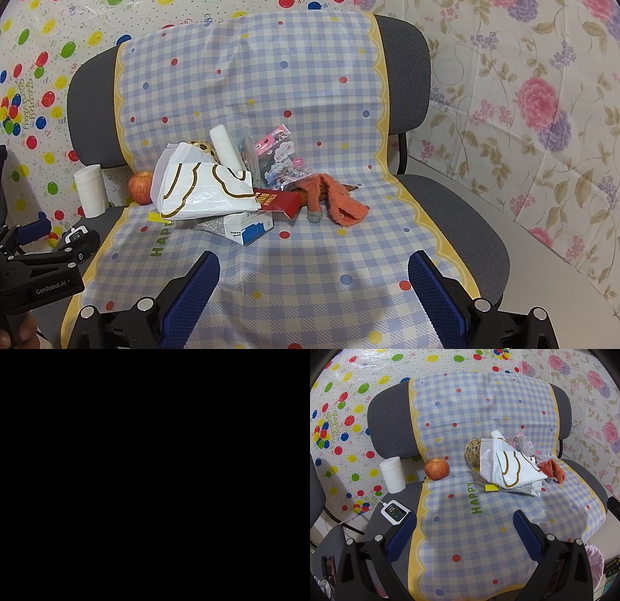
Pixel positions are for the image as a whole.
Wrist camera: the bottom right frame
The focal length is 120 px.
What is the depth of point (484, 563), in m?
0.172
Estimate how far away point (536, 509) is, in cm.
23.4
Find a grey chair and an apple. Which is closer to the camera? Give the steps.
Grey chair: at (391, 415), depth ≈ 29.0 cm
Apple: at (437, 469), depth ≈ 36.0 cm
Comparison: 29.0 < 36.0
Answer: grey chair
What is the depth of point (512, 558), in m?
0.168
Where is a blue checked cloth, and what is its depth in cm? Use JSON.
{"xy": [465, 407], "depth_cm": 31.1}
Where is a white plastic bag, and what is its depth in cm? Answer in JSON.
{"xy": [507, 467], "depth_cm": 21.4}
